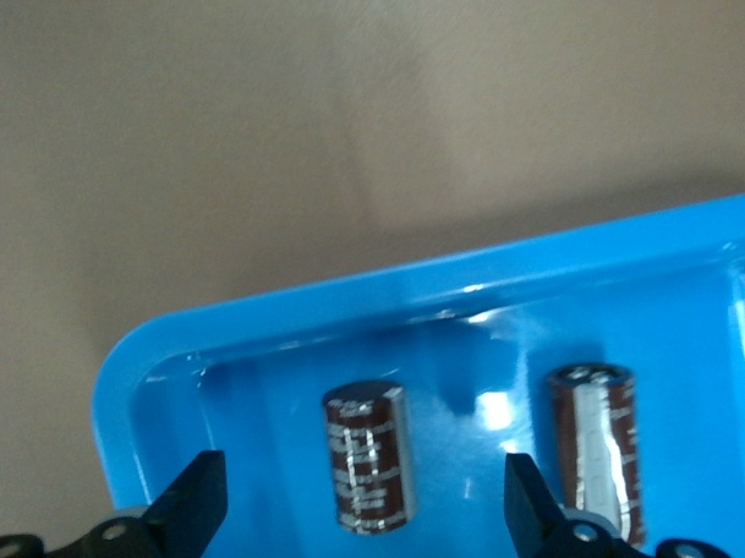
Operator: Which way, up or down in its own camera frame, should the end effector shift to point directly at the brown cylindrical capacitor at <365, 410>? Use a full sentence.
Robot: In the camera picture, the jaws need to travel toward the brown cylindrical capacitor at <365, 410> by going up.
